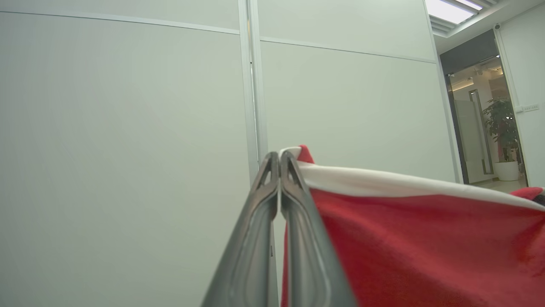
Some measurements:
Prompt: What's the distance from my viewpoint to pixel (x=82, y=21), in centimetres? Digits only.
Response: 60.5

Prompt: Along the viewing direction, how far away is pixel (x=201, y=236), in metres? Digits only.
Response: 0.613

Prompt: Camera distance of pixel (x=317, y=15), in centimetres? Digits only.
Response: 89.4

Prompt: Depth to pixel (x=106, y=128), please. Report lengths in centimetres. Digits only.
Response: 57.7

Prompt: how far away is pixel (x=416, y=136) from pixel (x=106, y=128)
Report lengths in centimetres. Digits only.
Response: 120.4

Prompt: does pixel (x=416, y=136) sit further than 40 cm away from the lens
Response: yes

